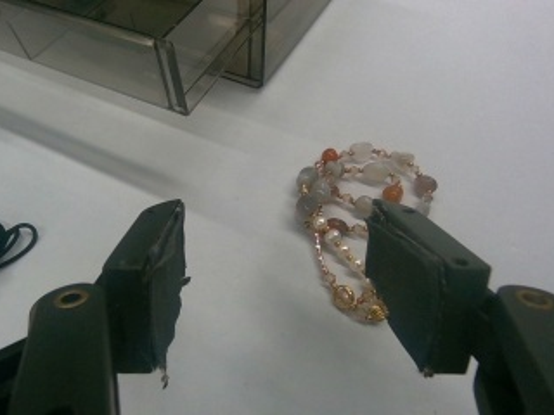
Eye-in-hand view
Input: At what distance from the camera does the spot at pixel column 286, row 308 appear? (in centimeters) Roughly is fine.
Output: 13 cm
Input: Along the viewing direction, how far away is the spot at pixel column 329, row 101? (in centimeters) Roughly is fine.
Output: 20 cm
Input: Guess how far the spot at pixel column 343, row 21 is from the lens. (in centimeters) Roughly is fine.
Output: 24 cm
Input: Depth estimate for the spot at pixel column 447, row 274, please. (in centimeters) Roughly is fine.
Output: 7 cm
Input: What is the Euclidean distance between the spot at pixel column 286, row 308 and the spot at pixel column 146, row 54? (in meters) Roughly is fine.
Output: 0.10 m
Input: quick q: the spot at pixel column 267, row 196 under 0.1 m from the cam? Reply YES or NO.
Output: NO
